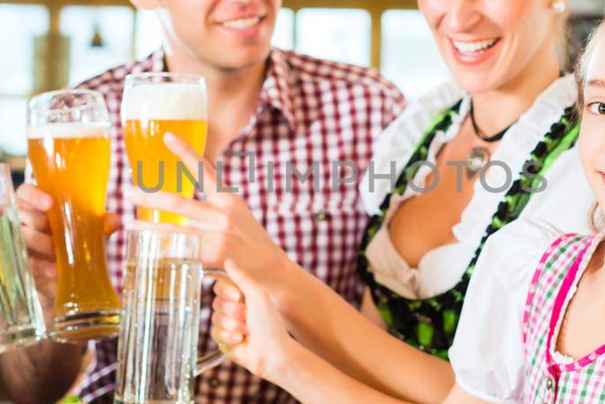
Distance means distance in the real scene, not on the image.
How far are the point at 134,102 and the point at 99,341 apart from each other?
2.26 ft

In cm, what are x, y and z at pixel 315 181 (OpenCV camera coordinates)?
(2, -3, 231)

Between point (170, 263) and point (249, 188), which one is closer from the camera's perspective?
point (170, 263)

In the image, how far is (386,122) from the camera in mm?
2377

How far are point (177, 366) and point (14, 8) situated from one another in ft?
28.7

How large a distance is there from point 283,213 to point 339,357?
0.46m

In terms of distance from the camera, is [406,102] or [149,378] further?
[406,102]

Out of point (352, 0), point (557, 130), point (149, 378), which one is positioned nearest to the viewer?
point (149, 378)

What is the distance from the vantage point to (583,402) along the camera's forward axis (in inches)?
58.2

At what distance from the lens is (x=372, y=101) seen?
2.37m

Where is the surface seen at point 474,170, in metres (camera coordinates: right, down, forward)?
(0.26, -0.05, 2.07)

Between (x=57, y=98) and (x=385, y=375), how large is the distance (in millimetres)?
586

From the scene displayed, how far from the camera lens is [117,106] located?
2.32 meters

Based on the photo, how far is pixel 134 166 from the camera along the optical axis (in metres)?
1.68

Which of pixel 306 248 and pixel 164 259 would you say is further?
pixel 306 248

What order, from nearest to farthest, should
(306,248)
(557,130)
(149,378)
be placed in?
(149,378) < (557,130) < (306,248)

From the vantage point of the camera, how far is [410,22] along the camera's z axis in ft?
32.4

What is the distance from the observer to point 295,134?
7.64ft

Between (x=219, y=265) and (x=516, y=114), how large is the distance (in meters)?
0.61

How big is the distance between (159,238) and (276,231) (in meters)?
0.65

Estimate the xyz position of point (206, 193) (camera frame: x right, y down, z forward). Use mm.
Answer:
(-120, -10, 1704)

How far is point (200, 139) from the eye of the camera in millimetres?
1689

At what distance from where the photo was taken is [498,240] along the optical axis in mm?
1728
